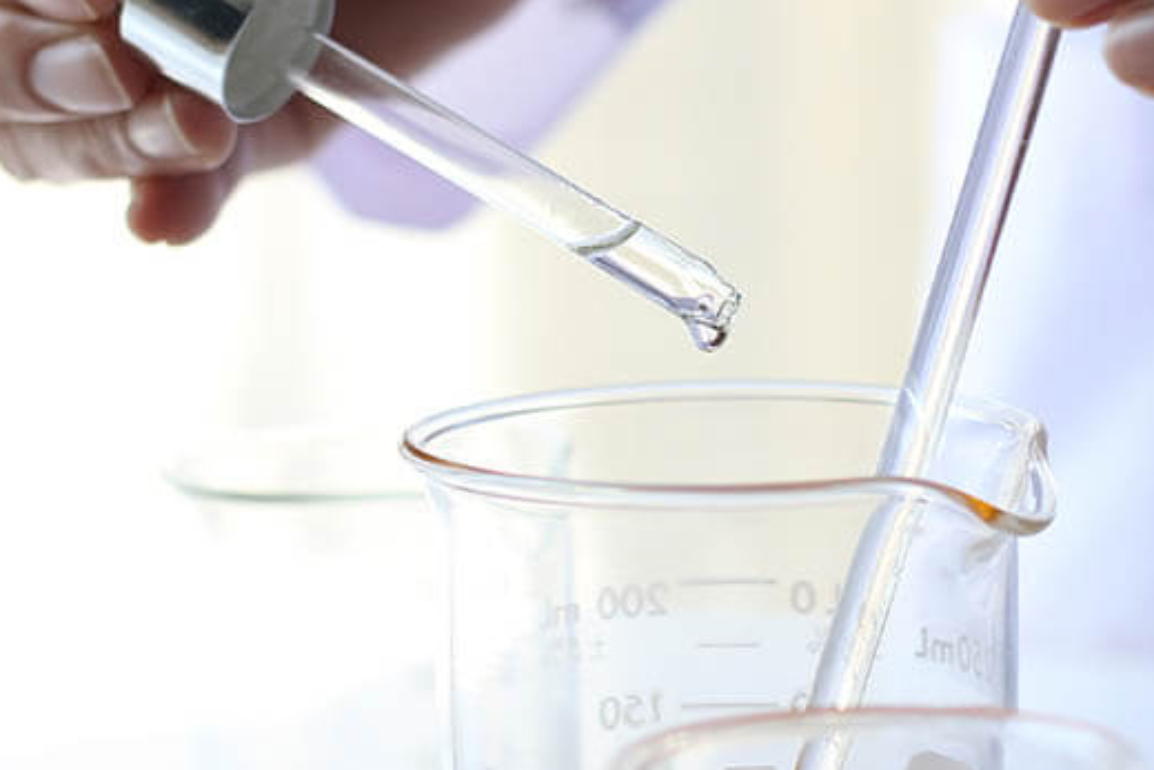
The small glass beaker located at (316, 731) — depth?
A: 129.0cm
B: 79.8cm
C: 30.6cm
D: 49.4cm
D
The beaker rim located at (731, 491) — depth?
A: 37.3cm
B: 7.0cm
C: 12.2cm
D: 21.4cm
A
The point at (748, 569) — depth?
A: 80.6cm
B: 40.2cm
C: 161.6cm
B
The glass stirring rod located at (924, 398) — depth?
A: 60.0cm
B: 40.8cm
B
